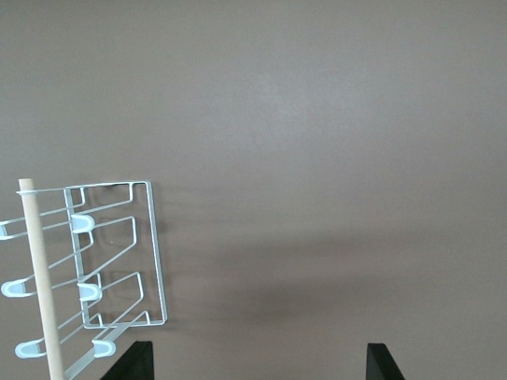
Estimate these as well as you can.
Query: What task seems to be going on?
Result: The gripper seems to be approaching or working near a white wire rack, though the exact task isn't clear.
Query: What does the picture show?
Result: A white wire rack with a pale rod along its left side sits on a plain grey surface, with two dark gripper tips at the bottom edge.
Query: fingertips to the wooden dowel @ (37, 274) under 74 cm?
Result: Yes
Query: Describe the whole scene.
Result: A white wire rack with rounded tips is at the lower left, with a pale, cream-coloured rod running along it. The rest of the view is a plain grey-brown surface with soft shadows. Two black gripper fingers poke in from the bottom edge, with nothing visible between them.
